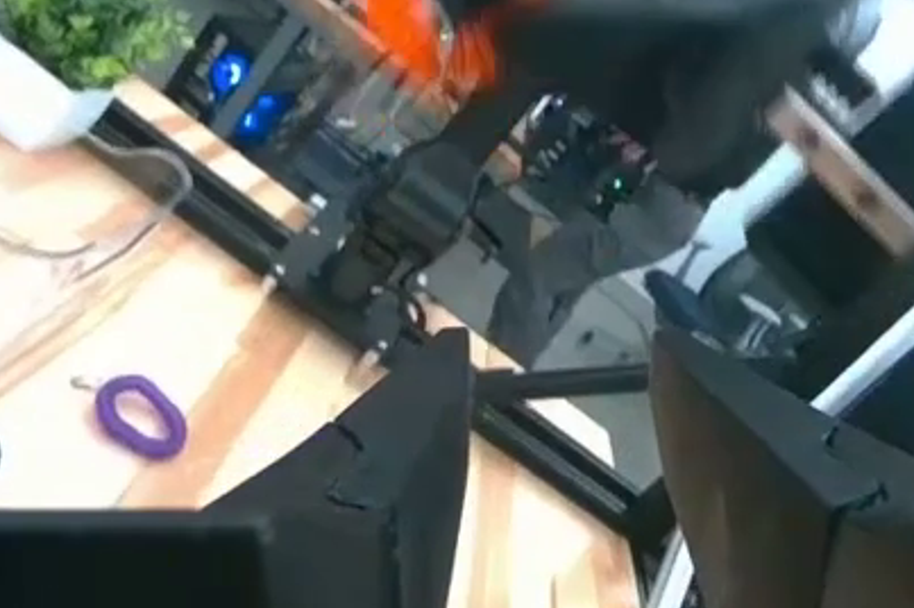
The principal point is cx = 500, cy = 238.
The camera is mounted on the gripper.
**Question:** What are the components, in inches, of the vector that starts at the fingertips and ends at the purple keychain? Use camera axes x right, y down, z forward.
**Answer:** (-8.1, 4.0, 12.1)

